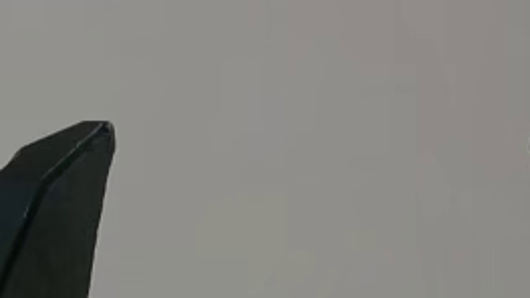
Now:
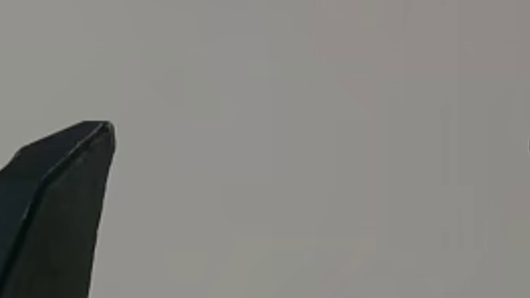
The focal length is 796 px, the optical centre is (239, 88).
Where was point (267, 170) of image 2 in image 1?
[218, 100]
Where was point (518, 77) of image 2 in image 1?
[443, 8]
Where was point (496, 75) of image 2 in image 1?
[423, 7]
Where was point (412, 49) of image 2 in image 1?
out of view
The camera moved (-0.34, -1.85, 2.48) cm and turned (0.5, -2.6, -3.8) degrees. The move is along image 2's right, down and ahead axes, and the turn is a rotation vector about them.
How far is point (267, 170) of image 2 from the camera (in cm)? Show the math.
Match in image 1: (218, 100)
Lens distortion: small
Corrected for the turn = (218, 100) rotated by (-0.5, 2.6, 3.8) degrees = (253, 107)
Shift in y = 107 − 170 = -63 px
Pixels from centre = 107 − 88 = 19 px
Depth = (focal length × move down − pixels from centre × move ahead) ÷ shift = (796 × (-1.85) − 19 × 2.48) ÷ (-63) = (-1472.6 − 47.12) ÷ (-63) = -1519.72 ÷ (-63) = 24.1 cm
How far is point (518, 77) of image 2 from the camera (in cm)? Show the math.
Match in image 1: (443, 8)
Lens distortion: small
Corrected for the turn = (443, 8) rotated by (-0.5, 2.6, 3.8) degrees = (486, 29)
Shift in y = 29 − 77 = -48 px
Pixels from centre = 29 − 88 = -59 px
Depth = (focal length × move down − pixels from centre × move ahead) ÷ shift = (796 × (-1.85) − (-59) × 2.48) ÷ (-48) = (-1472.6 − (-146.32)) ÷ (-48) = -1326.28 ÷ (-48) = 27.6 cm
